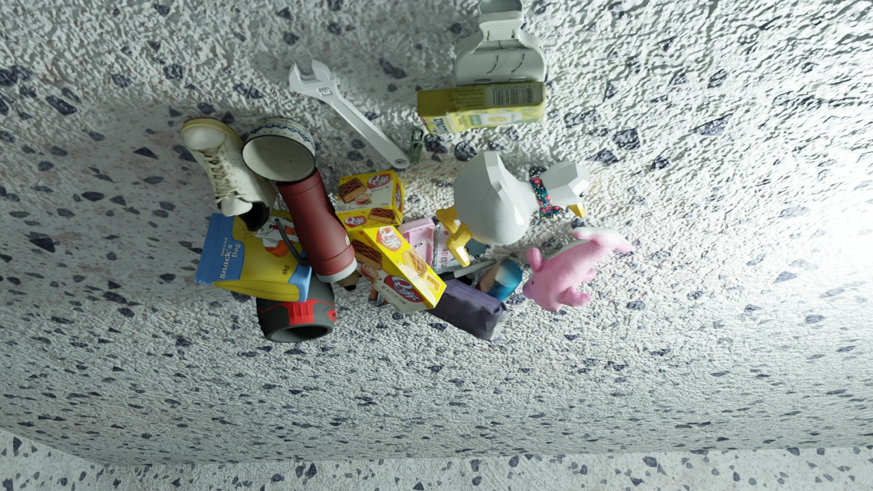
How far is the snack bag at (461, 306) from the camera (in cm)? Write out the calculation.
Opposite edges: (441, 296), (501, 326)
True span across the line of sight ≈ 14.9 cm
Span in pixels = sqrt((501 - 441)^2 + (326 - 296)^2) = 67 px
Focal length ≈ 630 px
Depth = focal length * true span / span in pixels = 630 * 14.9 / 67 = 140.1 cm
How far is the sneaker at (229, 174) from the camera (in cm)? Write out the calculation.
Opposite edges: (187, 120), (259, 229)
True span across the line of sight ≈ 22.1 cm
Span in pixels = sqrt((259 - 187)^2 + (229 - 120)^2) = 131 px
Depth = focal length * true span / span in pixels = 630 * 22.1 / 131 = 106.3 cm
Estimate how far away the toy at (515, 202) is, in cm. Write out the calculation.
Opposite edges: (440, 223), (580, 164)
True span across the line of sight ≈ 25.8 cm
Span in pixels = sqrt((580 - 440)^2 + (223 - 164)^2) = 152 px
Depth = focal length * true span / span in pixels = 630 * 25.8 / 152 = 106.9 cm
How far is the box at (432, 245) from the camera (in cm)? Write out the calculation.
Opposite edges: (413, 221), (455, 270)
True span across the line of sight ≈ 13.4 cm
Span in pixels = sqrt((455 - 413)^2 + (270 - 221)^2) = 65 px
Depth = focal length * true span / span in pixels = 630 * 13.4 / 65 = 129.9 cm
